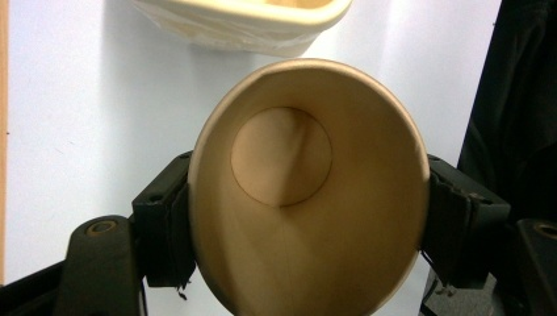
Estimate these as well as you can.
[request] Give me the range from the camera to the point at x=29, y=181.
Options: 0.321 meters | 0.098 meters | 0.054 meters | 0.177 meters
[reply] 0.321 meters
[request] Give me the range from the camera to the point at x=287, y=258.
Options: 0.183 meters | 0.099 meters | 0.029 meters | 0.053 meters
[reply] 0.099 meters
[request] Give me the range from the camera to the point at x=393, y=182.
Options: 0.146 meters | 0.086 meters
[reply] 0.086 meters
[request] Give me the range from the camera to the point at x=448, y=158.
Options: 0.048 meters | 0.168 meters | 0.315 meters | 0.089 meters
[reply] 0.315 meters
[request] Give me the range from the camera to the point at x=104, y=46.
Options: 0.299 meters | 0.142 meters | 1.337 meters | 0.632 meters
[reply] 0.299 meters
